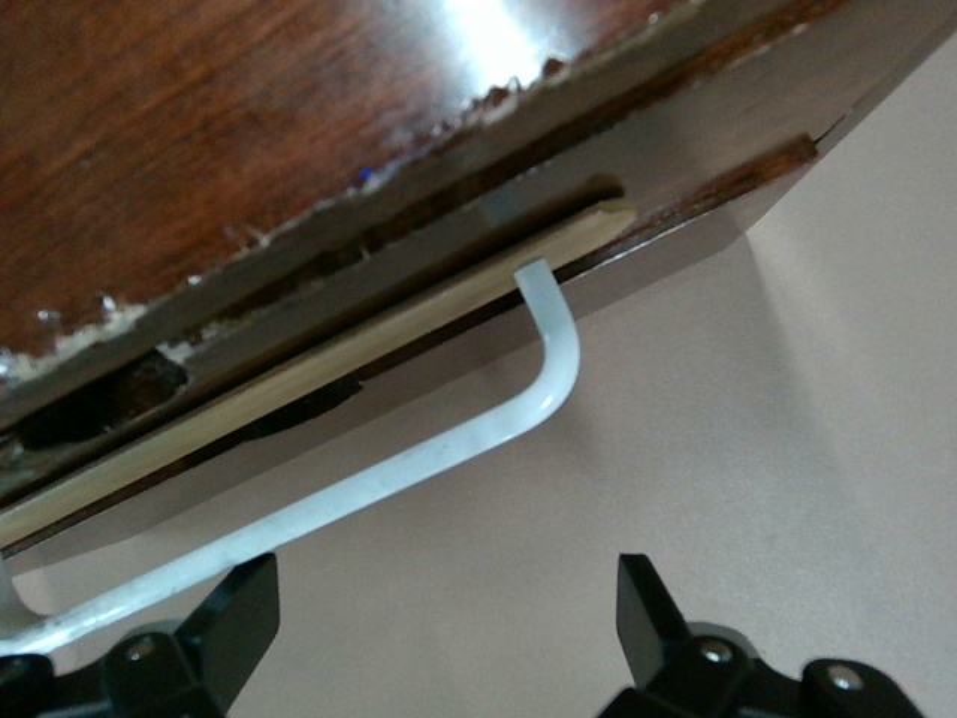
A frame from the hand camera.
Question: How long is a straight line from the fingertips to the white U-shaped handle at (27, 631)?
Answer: 10.3 centimeters

